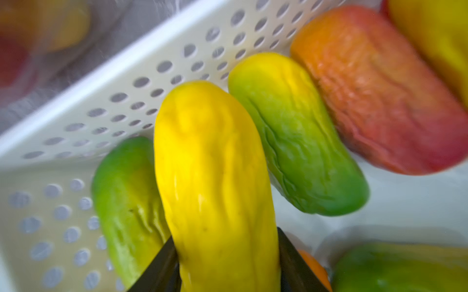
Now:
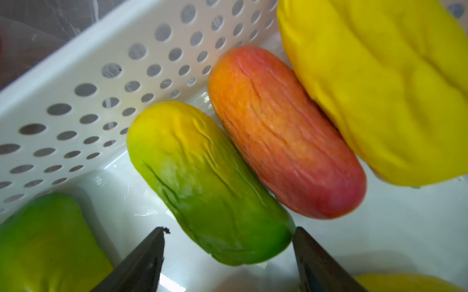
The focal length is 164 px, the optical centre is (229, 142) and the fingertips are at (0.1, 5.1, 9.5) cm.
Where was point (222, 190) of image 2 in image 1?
[321, 140]
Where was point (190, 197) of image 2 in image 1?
[291, 139]
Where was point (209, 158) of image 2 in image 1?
[314, 108]
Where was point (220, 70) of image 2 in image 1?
[324, 27]
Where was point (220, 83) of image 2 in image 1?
[326, 39]
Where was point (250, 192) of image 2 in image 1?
[343, 150]
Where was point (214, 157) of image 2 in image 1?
[318, 108]
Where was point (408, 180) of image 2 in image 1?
out of view
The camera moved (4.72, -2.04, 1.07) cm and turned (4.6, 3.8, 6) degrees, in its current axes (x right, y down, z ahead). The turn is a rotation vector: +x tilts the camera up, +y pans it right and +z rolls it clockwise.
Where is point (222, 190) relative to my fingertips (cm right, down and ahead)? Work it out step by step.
Same point in image 1: (321, 140)
Lens distortion: small
With the camera's turn undone = (321, 140) rotated by (-4.6, -3.8, -6) degrees = (307, 144)
Disparity in x = 307 - 222 = 85 px
Pixels from centre = 307 - 229 = 78 px
Depth = (focal length * move right - pixels from centre * move ahead) / disparity = (164 * 4.72 - 78 * 1.07) / 85 = (774.08 - 83.46) / 85 = 690.62 / 85 = 8.1 cm
Right of the camera ≈ -0.4 cm
Down from the camera ≈ 2.2 cm
From the fingertips = (right, down, depth) - fingertips = (-0.4, 2.2, 8.1) - (0.1, 5.1, 9.5) = (-0.5, -2.9, -1.4) cm
Between the fingers? no
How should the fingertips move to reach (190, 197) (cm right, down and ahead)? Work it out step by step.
Same point in image 1: (291, 139)
Lens distortion: small
With the camera's turn undone = (291, 139) rotated by (-4.6, -3.8, -6) degrees = (279, 146)
Disparity in x = 279 - 190 = 89 px
Pixels from centre = 279 - 229 = 50 px
Depth = (focal length * move right - pixels from centre * move ahead) / disparity = (164 * 4.72 - 50 * 1.07) / 89 = (774.08 - 53.5) / 89 = 720.58 / 89 = 8.1 cm
Right of the camera ≈ -1.9 cm
Down from the camera ≈ 2.5 cm
From the fingertips = (right, down, depth) - fingertips = (-1.9, 2.5, 8.1) - (0.1, 5.1, 9.5) = (-2.0, -2.6, -1.4) cm
Between the fingers? no
